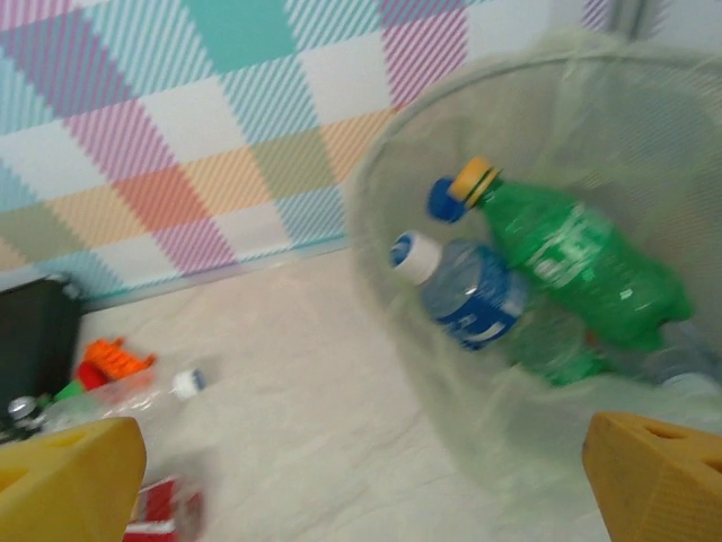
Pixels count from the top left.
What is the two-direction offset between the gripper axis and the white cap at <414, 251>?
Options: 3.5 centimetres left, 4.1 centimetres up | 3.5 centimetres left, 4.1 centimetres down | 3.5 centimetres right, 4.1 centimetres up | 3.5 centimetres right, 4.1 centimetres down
3.5 centimetres right, 4.1 centimetres down
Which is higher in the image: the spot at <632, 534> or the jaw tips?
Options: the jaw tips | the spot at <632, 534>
the jaw tips
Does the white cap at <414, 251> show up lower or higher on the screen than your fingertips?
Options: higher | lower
higher
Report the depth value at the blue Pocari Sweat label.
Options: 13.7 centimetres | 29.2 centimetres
29.2 centimetres
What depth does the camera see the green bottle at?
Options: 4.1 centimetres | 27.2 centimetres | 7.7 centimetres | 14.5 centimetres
27.2 centimetres
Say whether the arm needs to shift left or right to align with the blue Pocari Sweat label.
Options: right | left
right
